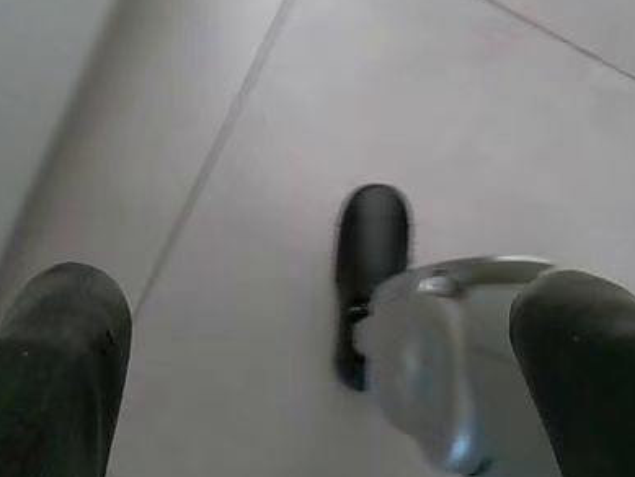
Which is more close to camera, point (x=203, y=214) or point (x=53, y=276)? Point (x=53, y=276).
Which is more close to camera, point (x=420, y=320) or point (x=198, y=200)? Point (x=420, y=320).
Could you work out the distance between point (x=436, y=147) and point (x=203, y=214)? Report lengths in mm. ~226 millimeters.
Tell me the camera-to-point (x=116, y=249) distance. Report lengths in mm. ~617 millimeters.
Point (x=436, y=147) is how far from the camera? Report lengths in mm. ~630 millimeters.
